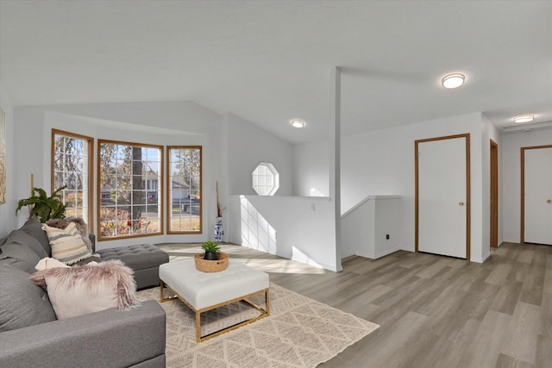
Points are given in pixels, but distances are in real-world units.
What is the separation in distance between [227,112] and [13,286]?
4697mm

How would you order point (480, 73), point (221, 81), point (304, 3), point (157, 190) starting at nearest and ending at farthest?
1. point (304, 3)
2. point (480, 73)
3. point (221, 81)
4. point (157, 190)

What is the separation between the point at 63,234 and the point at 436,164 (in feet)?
17.4

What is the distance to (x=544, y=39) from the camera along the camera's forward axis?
2.63 m

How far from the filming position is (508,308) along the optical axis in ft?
8.65

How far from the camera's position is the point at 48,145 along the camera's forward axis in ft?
12.9

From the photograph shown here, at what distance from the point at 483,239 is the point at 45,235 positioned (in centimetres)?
578

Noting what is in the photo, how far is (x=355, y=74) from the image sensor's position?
3670mm

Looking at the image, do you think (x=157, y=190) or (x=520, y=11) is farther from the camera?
(x=157, y=190)

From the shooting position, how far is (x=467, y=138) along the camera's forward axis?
4316 mm

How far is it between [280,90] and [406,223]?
129 inches

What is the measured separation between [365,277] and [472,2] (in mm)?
3009

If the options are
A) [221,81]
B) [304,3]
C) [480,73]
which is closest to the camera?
[304,3]

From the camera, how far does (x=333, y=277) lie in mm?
3508

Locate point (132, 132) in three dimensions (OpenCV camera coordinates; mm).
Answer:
(-2708, -976, 5129)

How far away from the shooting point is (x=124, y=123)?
15.1ft

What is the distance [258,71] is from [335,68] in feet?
3.40

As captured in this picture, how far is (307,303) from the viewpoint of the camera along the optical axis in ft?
8.92

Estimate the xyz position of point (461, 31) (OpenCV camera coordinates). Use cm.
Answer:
(178, -146, 261)

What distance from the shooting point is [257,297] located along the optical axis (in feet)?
9.48

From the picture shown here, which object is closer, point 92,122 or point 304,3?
point 304,3

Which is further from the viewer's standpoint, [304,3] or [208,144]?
[208,144]

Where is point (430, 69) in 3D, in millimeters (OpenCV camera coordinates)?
(1872, -1387, 3289)
